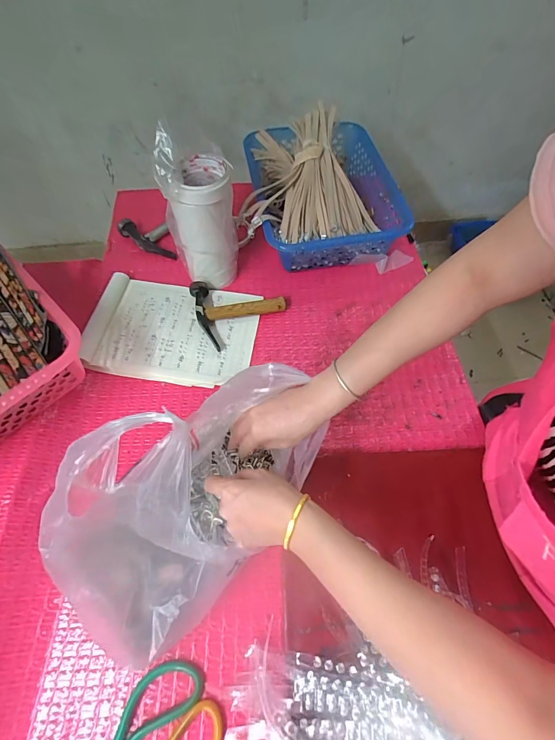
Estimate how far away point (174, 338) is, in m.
0.604
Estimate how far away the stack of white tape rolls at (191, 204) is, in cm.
59.9
